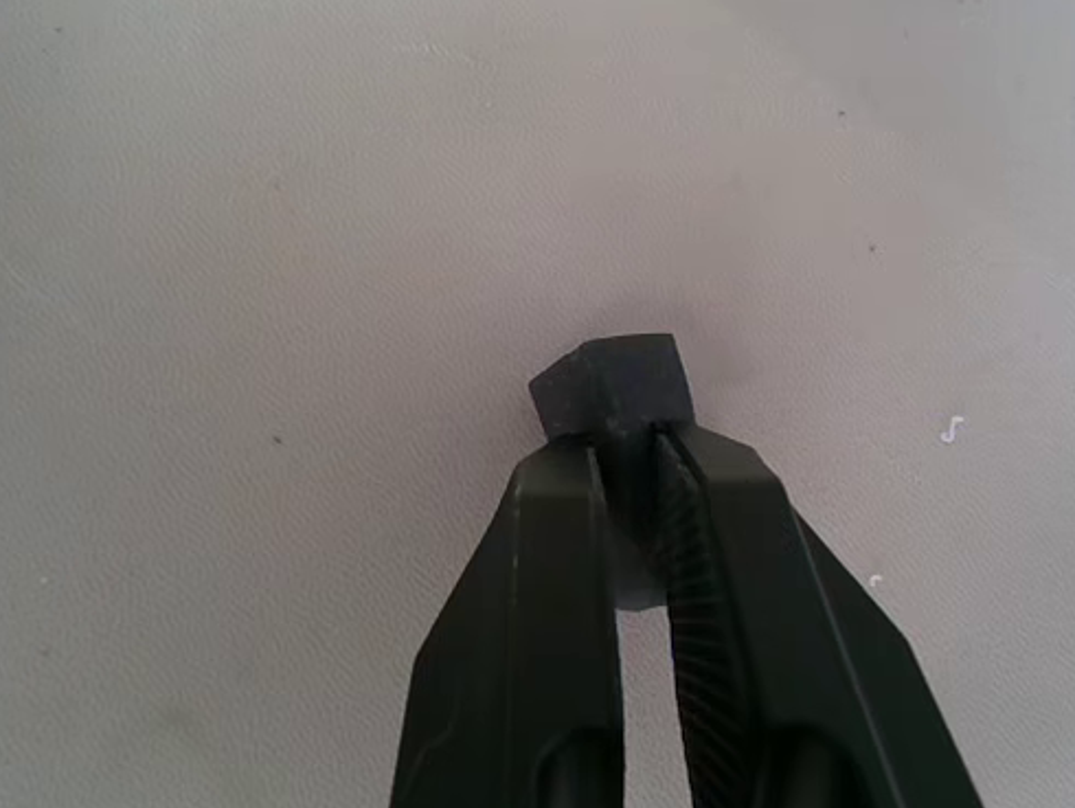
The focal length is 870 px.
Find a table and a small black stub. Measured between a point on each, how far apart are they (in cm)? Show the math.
Table: at (198, 181), depth ≈ 10.8 cm
Small black stub: at (610, 387), depth ≈ 9.4 cm
Offset across the image ≈ 5.7 cm
Depth offset = 10.8 - 9.4 = 1.4 cm
Total distance = sqrt(offset across the image^2 + depth offset^2) = sqrt(5.7^2 + 1.4^2) = 5.9 cm
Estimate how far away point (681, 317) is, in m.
0.116
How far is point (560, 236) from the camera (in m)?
0.115
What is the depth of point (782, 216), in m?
0.122
